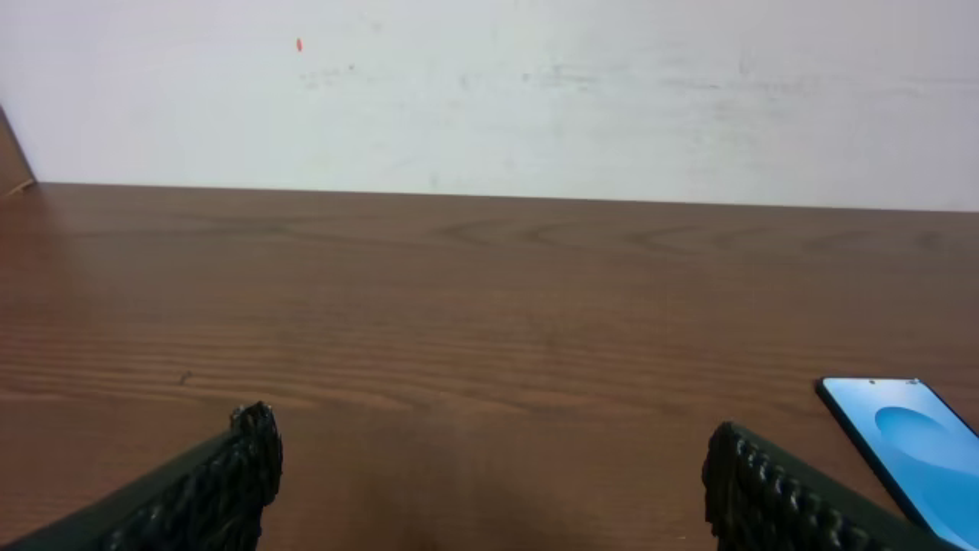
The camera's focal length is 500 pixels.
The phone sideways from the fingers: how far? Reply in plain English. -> Laterally, the phone lies away from the gripper tips by 0.255 metres right.
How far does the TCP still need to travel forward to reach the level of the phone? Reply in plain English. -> Projected onto the approach axis, the distance from the fingertips to the phone comes to 0.151 metres.
